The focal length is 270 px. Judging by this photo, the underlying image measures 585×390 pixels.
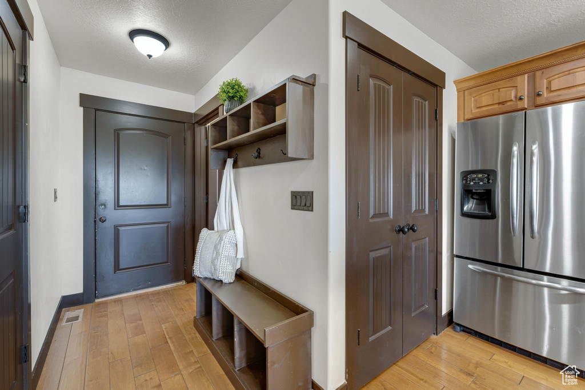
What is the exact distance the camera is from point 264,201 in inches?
79.5

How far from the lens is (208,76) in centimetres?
292

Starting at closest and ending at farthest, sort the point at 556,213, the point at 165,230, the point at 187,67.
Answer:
the point at 556,213, the point at 187,67, the point at 165,230

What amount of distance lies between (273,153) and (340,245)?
30.2 inches

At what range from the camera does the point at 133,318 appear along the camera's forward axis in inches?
101

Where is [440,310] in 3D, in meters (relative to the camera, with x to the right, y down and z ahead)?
(1.26, 0.98, 2.30)

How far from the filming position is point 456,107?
2.44 m

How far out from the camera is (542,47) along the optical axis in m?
2.29

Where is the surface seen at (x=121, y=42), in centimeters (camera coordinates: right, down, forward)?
(-142, -127, 226)

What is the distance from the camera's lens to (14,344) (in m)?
1.37

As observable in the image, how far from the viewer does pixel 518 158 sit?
1.95 meters

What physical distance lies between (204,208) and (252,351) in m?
2.14

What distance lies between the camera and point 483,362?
1916mm

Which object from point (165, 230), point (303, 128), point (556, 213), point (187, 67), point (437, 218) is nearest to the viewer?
point (303, 128)

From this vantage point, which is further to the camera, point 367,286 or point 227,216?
point 227,216

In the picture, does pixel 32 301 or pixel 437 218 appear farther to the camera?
pixel 437 218

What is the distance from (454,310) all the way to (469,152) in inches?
53.8

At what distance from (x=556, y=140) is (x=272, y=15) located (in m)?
2.10

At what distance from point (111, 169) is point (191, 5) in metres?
2.06

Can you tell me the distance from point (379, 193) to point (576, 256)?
1.33 meters

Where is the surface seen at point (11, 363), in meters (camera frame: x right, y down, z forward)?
(-1.38, 0.83, 1.33)

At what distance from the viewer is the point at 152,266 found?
3.26 metres

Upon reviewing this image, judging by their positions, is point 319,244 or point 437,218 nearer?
point 319,244
